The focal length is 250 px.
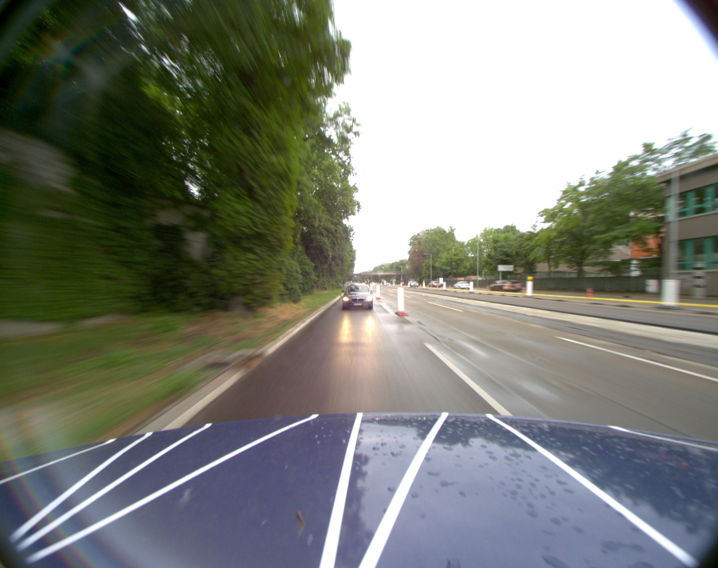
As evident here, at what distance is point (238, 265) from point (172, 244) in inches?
126

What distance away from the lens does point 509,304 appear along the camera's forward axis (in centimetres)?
1284

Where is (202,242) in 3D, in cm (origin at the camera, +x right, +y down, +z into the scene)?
(-648, -180, 1036)

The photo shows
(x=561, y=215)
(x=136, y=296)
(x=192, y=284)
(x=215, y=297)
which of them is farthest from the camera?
(x=561, y=215)

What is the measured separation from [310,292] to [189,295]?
1693 cm

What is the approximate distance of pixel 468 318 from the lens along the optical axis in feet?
28.9

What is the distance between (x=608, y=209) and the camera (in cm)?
2460

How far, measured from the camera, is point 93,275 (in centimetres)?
619

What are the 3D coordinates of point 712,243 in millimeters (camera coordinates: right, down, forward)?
(26509, -3218, 18958)

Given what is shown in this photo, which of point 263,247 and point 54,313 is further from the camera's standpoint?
point 263,247

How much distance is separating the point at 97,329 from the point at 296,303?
8599 millimetres

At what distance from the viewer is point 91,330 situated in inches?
238

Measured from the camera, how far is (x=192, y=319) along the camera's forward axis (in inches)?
322

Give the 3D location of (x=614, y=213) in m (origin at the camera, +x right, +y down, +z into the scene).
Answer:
(28.53, -8.26, 28.35)

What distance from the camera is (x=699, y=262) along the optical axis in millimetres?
17260

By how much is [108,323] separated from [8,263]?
233 cm

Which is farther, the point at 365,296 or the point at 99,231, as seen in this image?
the point at 365,296

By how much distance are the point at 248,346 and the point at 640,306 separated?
14331 millimetres

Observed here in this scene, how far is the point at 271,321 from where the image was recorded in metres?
8.99

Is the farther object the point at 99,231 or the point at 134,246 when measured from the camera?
the point at 134,246

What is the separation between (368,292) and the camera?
1510 centimetres

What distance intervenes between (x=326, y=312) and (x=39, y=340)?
31.8 feet

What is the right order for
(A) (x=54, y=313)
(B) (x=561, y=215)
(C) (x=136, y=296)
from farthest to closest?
(B) (x=561, y=215)
(C) (x=136, y=296)
(A) (x=54, y=313)
